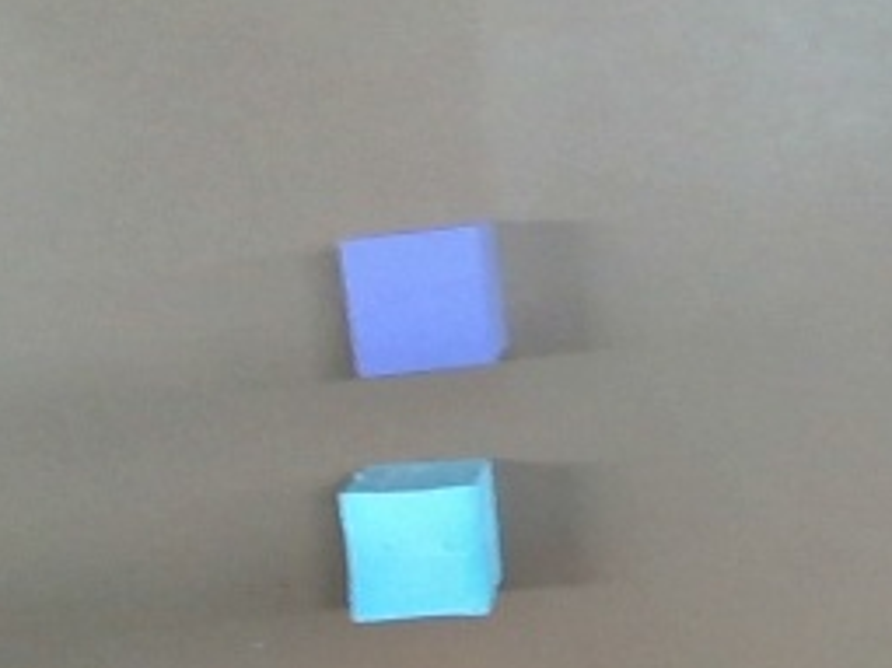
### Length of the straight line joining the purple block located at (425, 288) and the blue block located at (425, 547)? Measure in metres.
I get 0.117 m.

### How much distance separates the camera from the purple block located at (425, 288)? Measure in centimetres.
The purple block located at (425, 288) sits about 58.6 cm away.

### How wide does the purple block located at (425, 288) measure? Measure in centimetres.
The purple block located at (425, 288): about 6.7 cm.

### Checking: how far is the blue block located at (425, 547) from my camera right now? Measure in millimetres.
609 mm or so.

